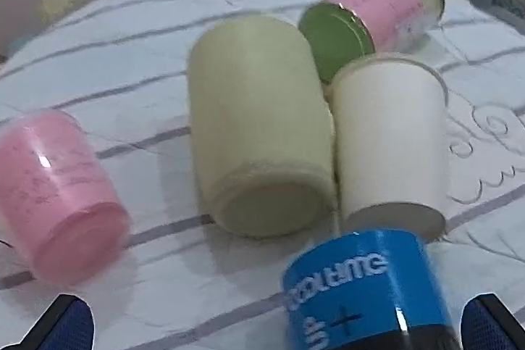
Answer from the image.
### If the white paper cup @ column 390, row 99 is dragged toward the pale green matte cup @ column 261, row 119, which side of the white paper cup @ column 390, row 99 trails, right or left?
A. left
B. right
B.

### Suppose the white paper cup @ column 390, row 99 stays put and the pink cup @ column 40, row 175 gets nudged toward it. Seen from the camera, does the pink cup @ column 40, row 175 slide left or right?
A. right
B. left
A.

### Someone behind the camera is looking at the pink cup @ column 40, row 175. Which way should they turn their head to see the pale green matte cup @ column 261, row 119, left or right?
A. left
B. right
B.

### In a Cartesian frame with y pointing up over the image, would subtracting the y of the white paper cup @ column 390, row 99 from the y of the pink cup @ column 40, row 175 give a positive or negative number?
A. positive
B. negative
B.

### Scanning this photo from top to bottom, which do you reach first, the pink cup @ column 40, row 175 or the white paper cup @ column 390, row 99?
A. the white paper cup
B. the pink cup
A.

